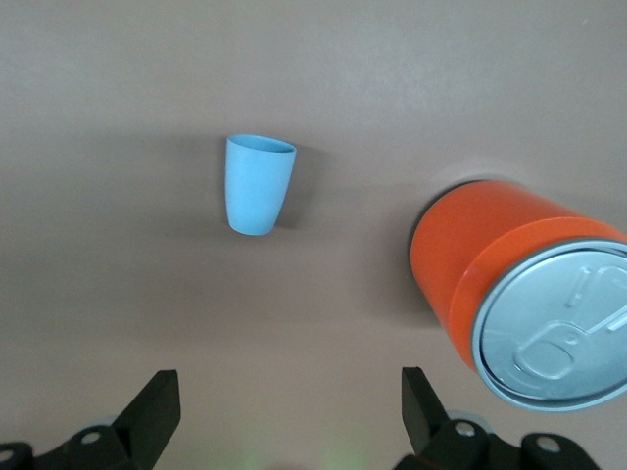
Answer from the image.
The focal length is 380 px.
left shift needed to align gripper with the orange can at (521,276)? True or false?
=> false
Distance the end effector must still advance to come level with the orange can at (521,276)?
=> about 5.4 inches
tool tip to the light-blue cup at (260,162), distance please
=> about 11.4 inches
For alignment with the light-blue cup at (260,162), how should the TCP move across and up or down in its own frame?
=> 1.9 inches to the left and 4.4 inches up
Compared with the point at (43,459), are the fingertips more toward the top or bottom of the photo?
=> top
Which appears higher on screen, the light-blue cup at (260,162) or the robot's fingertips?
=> the light-blue cup at (260,162)
